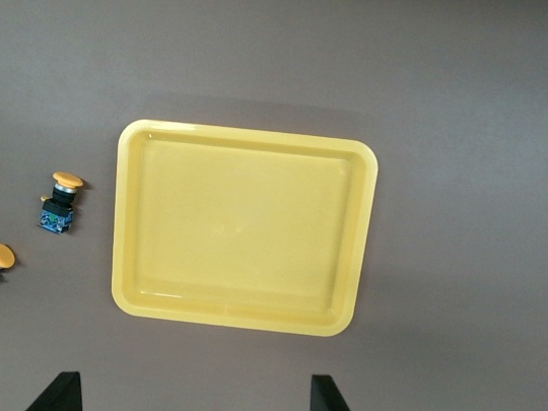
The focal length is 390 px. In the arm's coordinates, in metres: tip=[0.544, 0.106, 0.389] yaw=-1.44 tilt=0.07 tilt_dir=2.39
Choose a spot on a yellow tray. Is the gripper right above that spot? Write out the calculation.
Yellow tray: pixel (241, 224)
Spot straight below the gripper: (231, 238)
Error right in the image ≈ 0.013 m
Error up in the image ≈ 0.020 m
Image right, in the arm's axes = (cos(yaw), sin(yaw)) = (cos(-1.44), sin(-1.44)) = (0.130, -0.991)
Image up, in the arm's axes = (-sin(yaw), cos(yaw)) = (0.991, 0.130)
Move = error right · image right + error up · image up = 0.013 · (0.130, -0.991) + 0.020 · (0.991, 0.130) = (0.022, -0.010) m
New position = tip + move = (0.544, 0.106) + (0.022, -0.010) = (0.566, 0.096) m
Distance to move = √(0.022² + (-0.010)²) = 0.024 m
Lined up (within 0.02 m)? 0.024 ≥ 0.02, so no
